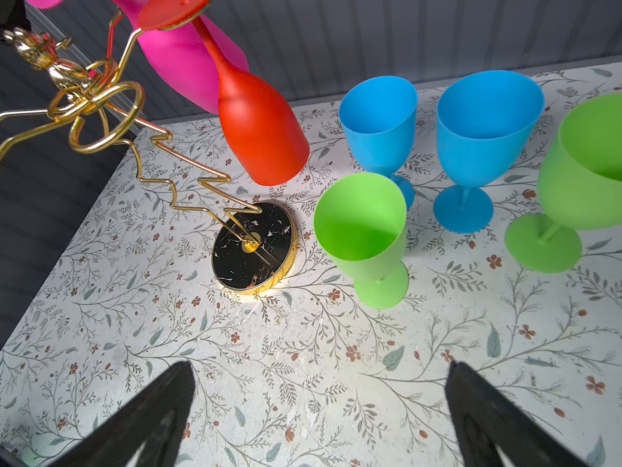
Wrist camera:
Question: Range to the spot at pixel <552, 315>? Use mm.
Answer: 278 mm

Question: Range to the spot at pixel <27, 251>? Use mm.
Answer: 645 mm

Question: Range to the spot at pixel <50, 253>? Use mm.
Answer: 683 mm

Question: Range to the rack at <253, 246>? Use mm.
Answer: 438 mm

Question: Range to the spot at pixel <418, 434>? Use mm.
Answer: 277 mm

Question: Range to the spot at pixel <492, 62>? Use mm.
Answer: 458 mm

